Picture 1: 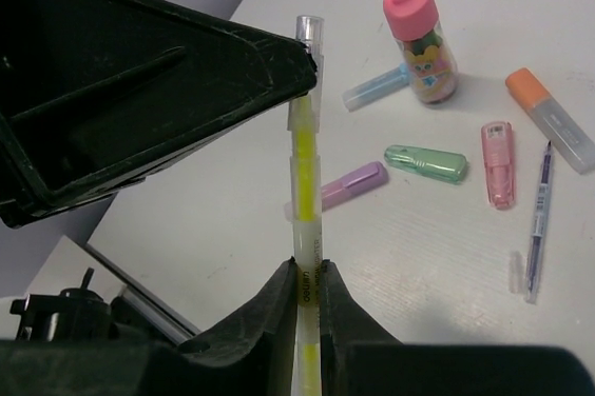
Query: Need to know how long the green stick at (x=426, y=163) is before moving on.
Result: About 0.087 metres.
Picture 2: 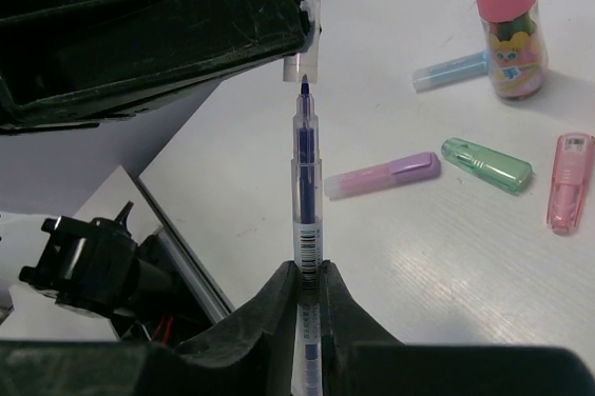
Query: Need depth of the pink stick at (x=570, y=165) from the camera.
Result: The pink stick at (x=570, y=165) sits about 0.321 metres away.
